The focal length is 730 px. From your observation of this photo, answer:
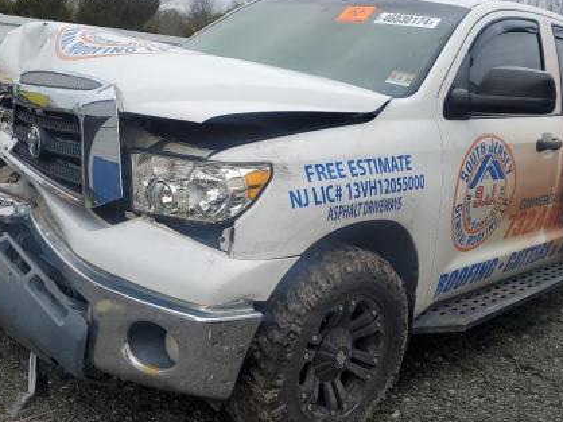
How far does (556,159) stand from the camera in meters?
3.98

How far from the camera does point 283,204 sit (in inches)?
97.5

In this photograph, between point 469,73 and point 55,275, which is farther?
point 469,73

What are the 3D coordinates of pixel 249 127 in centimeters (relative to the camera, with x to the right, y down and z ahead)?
(-11, -29, 253)

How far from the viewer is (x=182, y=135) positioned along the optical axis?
2.52 meters

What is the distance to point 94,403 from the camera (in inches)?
123

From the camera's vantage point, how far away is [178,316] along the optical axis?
2.32m

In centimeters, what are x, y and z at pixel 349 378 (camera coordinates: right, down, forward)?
(28, 69, 297)

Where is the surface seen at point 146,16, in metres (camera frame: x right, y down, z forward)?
(-7.02, -10.07, 38.41)

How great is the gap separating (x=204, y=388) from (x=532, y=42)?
2.81m

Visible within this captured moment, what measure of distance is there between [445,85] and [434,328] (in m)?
1.09

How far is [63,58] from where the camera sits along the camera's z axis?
295 cm

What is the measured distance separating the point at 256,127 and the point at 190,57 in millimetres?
742

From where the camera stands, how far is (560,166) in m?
4.04

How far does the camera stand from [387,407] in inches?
131

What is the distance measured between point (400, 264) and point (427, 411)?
29.1 inches

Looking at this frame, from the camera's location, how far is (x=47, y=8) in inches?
1347

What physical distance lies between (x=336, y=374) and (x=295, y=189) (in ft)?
2.67

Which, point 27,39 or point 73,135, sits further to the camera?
point 27,39

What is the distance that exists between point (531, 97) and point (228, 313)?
1860 millimetres
